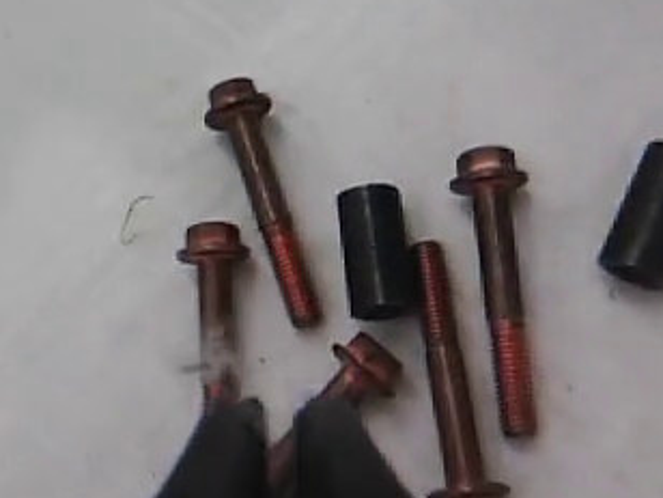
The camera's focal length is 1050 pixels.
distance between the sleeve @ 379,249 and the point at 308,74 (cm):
6.2
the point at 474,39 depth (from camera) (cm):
30.0
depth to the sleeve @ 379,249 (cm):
27.8
